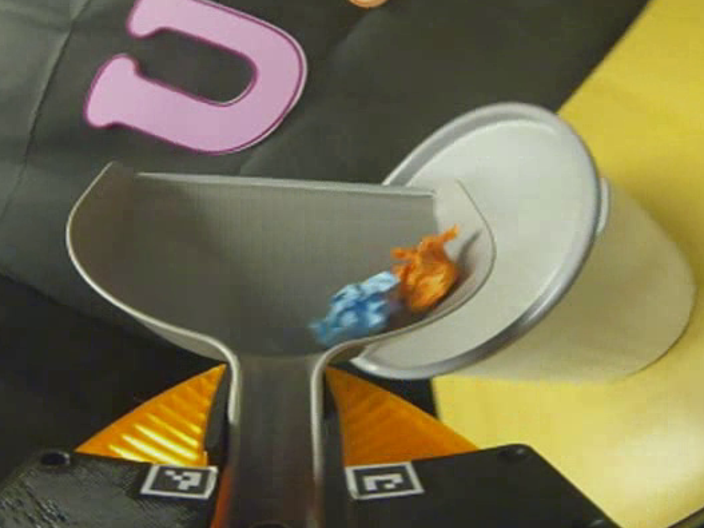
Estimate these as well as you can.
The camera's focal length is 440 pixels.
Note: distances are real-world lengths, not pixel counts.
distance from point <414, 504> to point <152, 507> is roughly 0.046 meters
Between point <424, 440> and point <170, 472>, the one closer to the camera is point <170, 472>.
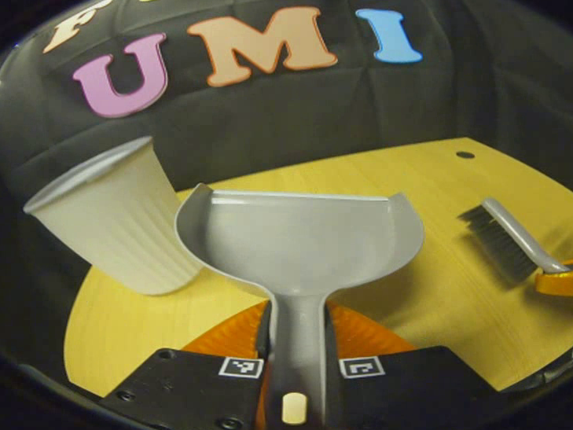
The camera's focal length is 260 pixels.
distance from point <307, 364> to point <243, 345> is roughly 0.037 meters
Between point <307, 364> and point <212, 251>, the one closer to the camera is point <307, 364>.
